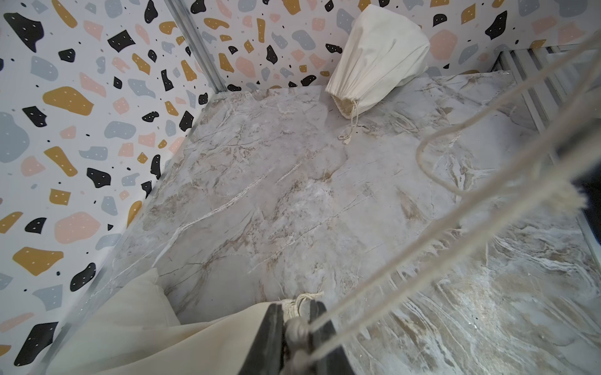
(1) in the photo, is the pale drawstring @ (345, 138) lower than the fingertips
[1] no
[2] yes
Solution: 1
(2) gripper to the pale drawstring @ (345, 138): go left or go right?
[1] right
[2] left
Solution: 1
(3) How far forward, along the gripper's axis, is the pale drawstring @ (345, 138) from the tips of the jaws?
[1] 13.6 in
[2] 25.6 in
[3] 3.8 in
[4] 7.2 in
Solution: 1
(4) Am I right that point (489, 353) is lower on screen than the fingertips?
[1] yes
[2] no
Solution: 1
